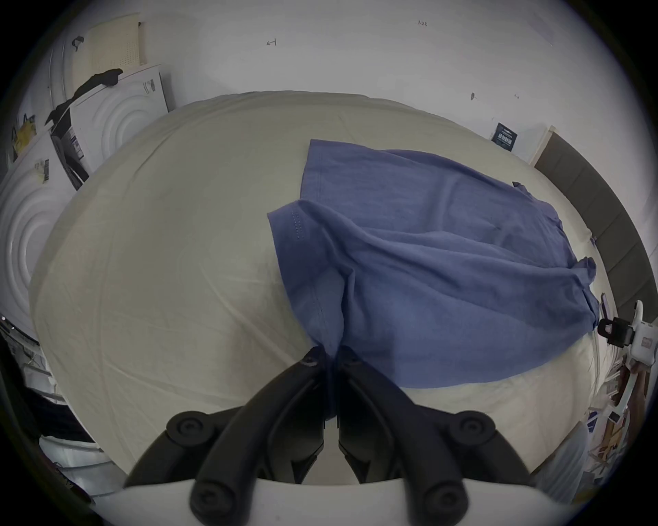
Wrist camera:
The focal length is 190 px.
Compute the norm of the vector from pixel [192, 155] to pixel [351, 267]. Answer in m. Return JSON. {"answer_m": 0.340}
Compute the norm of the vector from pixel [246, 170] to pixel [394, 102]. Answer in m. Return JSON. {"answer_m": 0.772}
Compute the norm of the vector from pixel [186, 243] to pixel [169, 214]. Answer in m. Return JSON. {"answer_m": 0.068}
